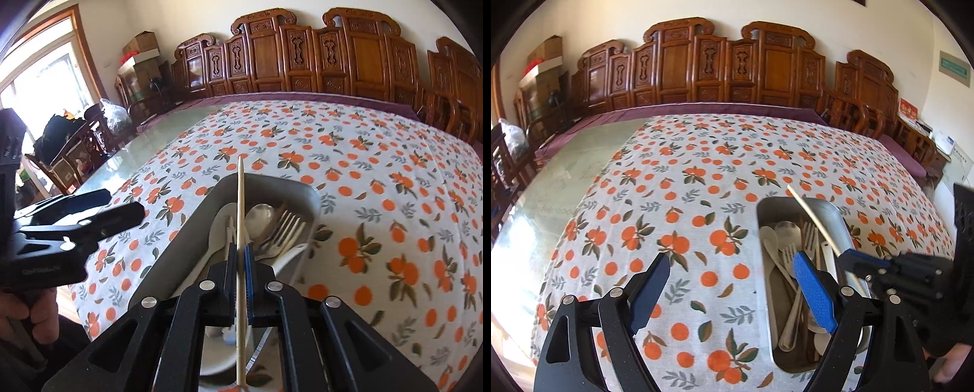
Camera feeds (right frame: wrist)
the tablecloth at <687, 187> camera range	330 millimetres
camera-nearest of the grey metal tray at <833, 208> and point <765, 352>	point <765, 352>
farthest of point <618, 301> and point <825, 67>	point <825, 67>
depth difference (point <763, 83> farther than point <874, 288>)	938 millimetres
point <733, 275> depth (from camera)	220 millimetres
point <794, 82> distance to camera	1022 millimetres
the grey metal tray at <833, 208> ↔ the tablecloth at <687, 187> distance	247 millimetres
